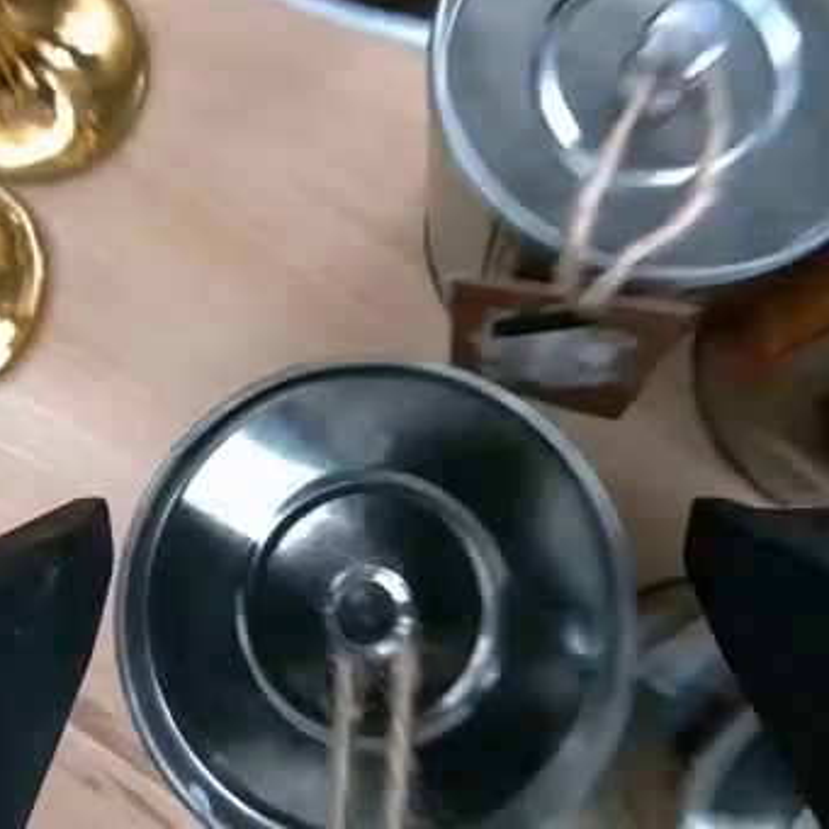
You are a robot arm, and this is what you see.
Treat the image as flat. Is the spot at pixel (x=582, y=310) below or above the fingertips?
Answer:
Above
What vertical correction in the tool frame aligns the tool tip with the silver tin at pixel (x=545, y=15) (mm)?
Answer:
Up 68 millimetres
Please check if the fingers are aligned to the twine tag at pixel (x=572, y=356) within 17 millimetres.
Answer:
No
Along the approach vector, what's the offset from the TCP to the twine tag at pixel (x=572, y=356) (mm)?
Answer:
36 millimetres
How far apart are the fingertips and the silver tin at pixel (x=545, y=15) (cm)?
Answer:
8.4 centimetres
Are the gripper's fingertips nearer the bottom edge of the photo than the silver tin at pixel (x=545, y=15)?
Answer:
Yes
